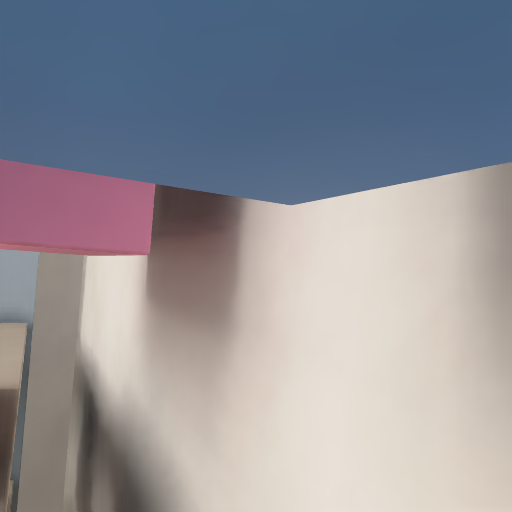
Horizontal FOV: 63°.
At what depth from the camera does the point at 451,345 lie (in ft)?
0.350

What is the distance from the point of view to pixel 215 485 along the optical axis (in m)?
0.225

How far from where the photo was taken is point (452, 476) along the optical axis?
0.340ft

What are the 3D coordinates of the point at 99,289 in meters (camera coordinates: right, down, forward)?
(-0.251, 0.054, 0.673)

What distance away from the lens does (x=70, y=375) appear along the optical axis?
1.186 m

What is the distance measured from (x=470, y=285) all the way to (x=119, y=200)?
0.476 ft

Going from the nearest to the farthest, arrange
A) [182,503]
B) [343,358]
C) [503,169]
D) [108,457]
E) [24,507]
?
[503,169] < [343,358] < [182,503] < [108,457] < [24,507]

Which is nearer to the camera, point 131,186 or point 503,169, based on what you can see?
point 503,169

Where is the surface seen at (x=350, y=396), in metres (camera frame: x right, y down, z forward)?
(0.031, 0.046, 0.138)

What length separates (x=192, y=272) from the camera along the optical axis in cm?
28.5

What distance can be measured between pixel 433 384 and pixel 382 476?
0.114 ft

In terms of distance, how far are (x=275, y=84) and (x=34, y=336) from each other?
128.9 cm

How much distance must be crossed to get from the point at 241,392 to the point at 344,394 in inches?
3.10

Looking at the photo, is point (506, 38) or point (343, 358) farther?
point (343, 358)

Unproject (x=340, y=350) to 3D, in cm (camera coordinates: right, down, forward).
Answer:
(2.9, 3.2, 14.4)

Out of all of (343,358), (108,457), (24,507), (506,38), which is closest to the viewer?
(506,38)

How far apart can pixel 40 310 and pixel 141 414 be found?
3.007ft

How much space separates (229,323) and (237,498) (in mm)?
84

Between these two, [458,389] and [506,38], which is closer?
[506,38]

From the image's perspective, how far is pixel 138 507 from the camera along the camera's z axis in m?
0.360

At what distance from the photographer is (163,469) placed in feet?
1.008

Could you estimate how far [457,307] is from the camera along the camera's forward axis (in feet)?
0.347

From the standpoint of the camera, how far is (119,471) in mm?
438
